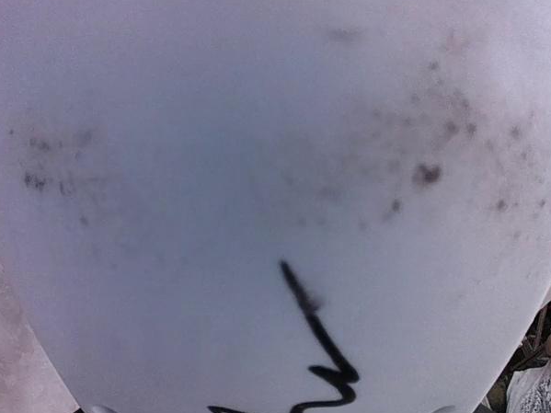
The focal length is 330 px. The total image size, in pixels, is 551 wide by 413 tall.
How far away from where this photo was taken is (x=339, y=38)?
3.0 cm

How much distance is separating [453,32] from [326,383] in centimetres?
5.1

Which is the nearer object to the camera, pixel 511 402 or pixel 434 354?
pixel 434 354

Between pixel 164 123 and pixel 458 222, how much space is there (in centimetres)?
3.6

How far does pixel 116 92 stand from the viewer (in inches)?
1.26

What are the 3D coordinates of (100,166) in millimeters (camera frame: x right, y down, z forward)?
(-21, -5, 35)

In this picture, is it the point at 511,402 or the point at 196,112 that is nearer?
the point at 196,112

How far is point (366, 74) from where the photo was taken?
3.1 centimetres

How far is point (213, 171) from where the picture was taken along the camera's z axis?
0.035 metres

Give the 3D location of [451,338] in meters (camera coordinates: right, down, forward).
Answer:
(0.027, 0.020, 0.042)

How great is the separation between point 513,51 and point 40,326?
83mm

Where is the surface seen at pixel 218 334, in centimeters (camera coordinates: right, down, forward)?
(-0.8, 1.8, 4.2)

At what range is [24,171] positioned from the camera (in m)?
0.035

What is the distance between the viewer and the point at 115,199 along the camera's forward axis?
0.036 metres

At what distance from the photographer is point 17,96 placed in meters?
0.032

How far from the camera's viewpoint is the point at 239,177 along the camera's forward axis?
0.114 feet

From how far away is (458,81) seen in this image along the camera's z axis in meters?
0.031

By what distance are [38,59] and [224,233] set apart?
0.109 ft

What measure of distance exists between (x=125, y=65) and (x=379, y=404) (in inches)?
2.51
